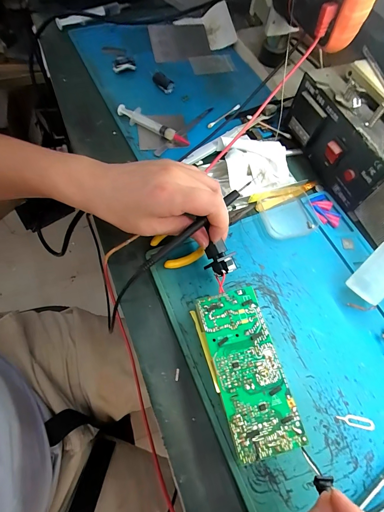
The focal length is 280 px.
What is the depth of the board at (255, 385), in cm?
25.3
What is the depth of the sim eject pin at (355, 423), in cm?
24.9
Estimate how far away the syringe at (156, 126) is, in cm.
39.0
